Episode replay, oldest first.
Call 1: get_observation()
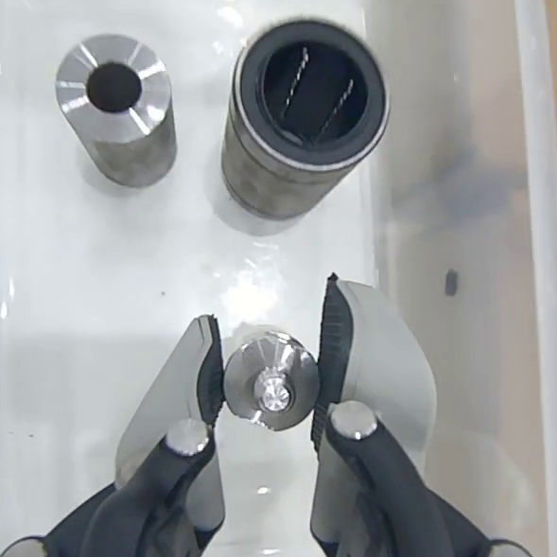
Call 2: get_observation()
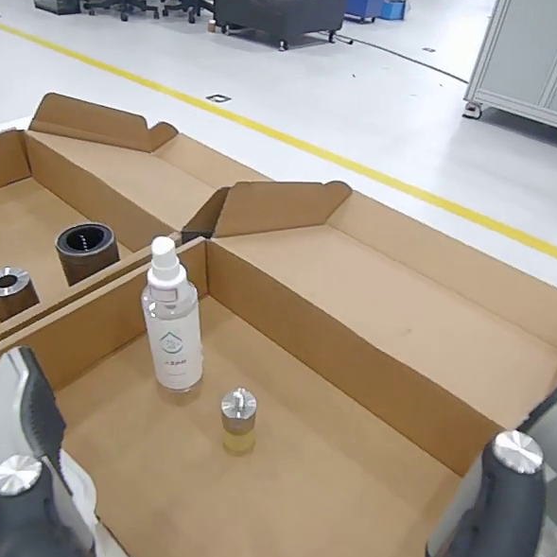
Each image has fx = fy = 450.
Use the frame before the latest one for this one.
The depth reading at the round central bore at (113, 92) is 155 mm.
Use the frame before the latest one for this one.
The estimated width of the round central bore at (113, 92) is 19 mm.
